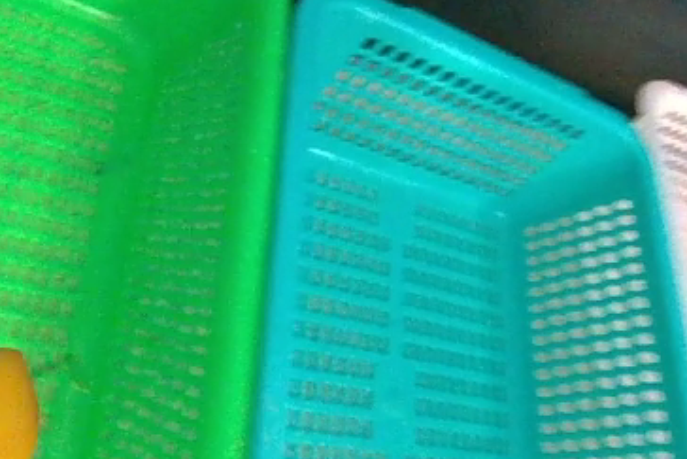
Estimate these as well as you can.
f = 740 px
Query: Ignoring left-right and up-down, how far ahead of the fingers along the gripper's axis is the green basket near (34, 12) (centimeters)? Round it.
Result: 29
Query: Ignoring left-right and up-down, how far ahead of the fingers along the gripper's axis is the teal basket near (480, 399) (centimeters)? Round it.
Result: 25
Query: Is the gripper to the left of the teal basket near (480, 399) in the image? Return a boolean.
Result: True
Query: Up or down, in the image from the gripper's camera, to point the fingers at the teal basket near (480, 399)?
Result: down
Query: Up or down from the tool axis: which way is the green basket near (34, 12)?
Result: down
